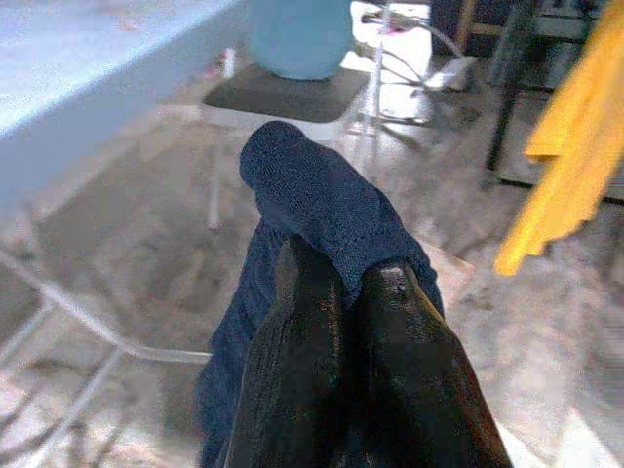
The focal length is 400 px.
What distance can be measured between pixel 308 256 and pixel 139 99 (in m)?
0.33

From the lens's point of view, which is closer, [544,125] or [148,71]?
[148,71]

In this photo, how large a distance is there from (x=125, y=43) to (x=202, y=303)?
720mm

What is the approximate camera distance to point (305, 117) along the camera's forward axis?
0.84 m

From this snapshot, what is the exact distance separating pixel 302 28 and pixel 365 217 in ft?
3.17

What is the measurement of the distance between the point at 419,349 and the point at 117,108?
1.103 ft

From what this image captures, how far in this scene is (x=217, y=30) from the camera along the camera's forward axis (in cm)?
42.2

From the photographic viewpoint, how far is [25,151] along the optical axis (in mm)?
254

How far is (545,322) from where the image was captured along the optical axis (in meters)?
0.94

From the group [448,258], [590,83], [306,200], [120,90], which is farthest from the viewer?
[448,258]

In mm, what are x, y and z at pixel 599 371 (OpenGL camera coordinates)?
(618, -299, -861)

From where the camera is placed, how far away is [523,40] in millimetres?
1106

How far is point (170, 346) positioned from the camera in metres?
0.90

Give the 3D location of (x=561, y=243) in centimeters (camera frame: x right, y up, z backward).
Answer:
(69.2, -2.5, -111.2)

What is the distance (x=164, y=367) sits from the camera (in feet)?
2.86

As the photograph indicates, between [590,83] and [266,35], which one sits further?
[266,35]

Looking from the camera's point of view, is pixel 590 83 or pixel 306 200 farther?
pixel 590 83

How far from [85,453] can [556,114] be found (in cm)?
104.2

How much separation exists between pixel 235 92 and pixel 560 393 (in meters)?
0.97

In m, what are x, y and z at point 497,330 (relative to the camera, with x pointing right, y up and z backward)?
(0.428, -0.224, -0.927)

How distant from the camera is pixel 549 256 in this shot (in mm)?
1076

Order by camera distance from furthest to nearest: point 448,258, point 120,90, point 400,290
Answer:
point 448,258, point 120,90, point 400,290

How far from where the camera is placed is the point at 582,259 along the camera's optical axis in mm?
1070
